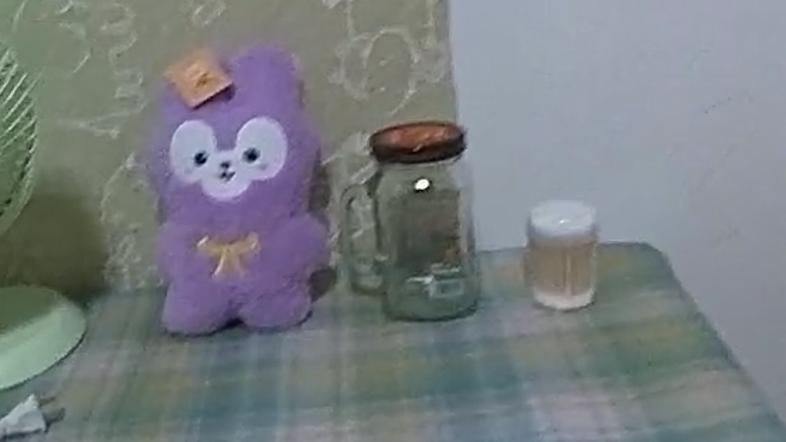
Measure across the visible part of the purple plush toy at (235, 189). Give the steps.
Physical span ≈ 12.0 cm
Endpoints: (159, 196), (312, 183)
Span in pixels = √((312 − 159)² + (196 − 183)²) = 154 px
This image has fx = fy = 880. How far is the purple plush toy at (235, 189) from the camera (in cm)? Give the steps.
Distance from the camera = focal length × physical span ÷ span in pixels = 880 × 12.0 ÷ 154 = 68.6 cm
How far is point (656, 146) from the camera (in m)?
0.736
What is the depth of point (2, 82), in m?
0.549
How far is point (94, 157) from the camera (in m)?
0.740
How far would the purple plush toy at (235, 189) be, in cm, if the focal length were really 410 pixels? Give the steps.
Distance from the camera = focal length × physical span ÷ span in pixels = 410 × 12.0 ÷ 154 = 31.9 cm
